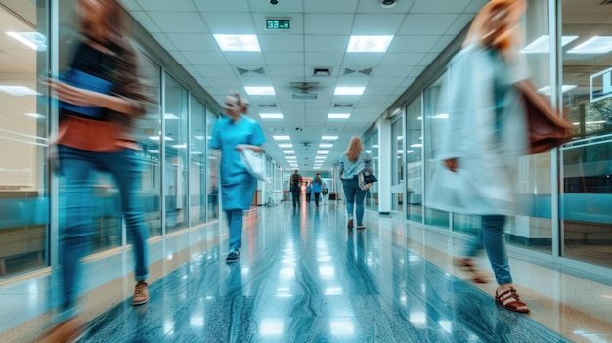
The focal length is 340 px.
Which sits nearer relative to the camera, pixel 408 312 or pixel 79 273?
pixel 79 273

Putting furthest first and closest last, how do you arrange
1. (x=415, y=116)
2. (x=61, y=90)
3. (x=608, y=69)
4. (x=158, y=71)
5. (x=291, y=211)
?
(x=291, y=211)
(x=415, y=116)
(x=158, y=71)
(x=608, y=69)
(x=61, y=90)

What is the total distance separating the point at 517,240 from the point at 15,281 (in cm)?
449

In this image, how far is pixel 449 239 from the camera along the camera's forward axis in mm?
4523

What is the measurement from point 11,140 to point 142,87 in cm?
201

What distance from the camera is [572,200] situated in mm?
2852

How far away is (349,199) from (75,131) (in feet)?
15.1

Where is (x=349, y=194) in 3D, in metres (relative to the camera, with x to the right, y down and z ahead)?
(0.71, 0.38, 5.51)

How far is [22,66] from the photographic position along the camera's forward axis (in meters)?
2.90

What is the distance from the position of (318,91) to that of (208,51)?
2748 millimetres

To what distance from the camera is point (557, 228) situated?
2.96 metres

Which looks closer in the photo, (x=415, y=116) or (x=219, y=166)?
(x=219, y=166)

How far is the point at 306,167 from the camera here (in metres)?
33.1

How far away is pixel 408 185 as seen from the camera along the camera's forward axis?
8273 mm

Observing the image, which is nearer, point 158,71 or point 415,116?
point 158,71

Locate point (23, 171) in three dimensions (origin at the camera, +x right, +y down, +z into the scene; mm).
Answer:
(-2361, 0, 2816)

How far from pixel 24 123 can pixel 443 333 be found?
11.3 feet

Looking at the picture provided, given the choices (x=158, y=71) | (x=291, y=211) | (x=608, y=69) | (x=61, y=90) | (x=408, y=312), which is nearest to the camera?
(x=61, y=90)

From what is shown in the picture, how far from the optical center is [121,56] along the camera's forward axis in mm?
1433

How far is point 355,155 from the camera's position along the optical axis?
5242 mm

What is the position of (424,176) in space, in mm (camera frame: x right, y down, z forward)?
(2360, 97, 6684)

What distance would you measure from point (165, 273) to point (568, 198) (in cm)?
335

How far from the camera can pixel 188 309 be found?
5.57 feet
